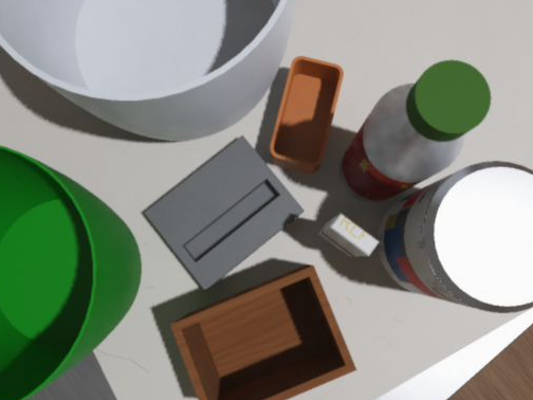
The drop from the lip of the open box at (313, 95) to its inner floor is 2.5 centimeters.
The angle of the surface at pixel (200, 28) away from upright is 90 degrees.
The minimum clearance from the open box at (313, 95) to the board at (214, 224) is 0.5 centimeters.
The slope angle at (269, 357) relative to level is 0 degrees.
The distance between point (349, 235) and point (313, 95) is 12.9 centimeters.
